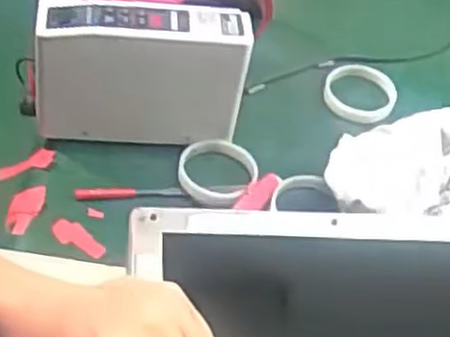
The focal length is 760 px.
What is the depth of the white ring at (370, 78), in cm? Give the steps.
Endpoints: (322, 94), (397, 94)
Physical size: about 9.0 cm
Apparent size = 397 - 322 = 75 px
Depth = focal length * physical size / apparent size = 760 * 9.0 / 75 = 91.2 cm
